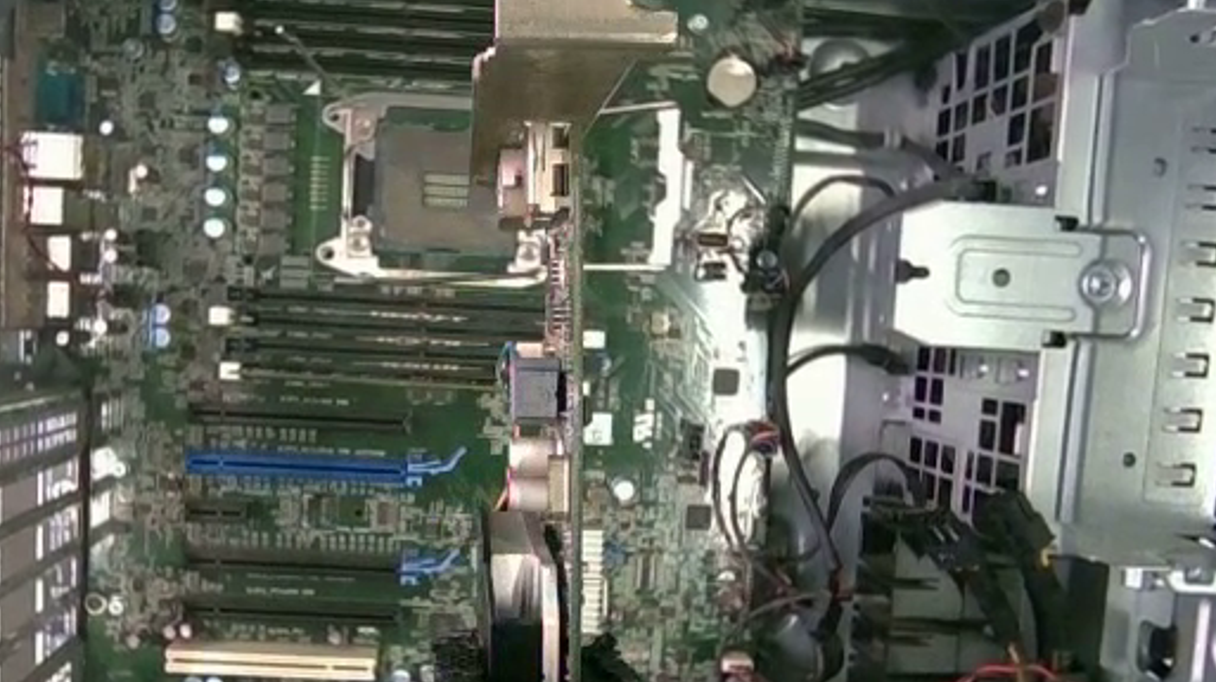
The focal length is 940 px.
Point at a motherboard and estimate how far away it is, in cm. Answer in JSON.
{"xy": [302, 306], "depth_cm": 38.0}
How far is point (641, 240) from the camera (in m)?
0.384
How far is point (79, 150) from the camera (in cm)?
34.7
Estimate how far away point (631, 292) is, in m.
0.385
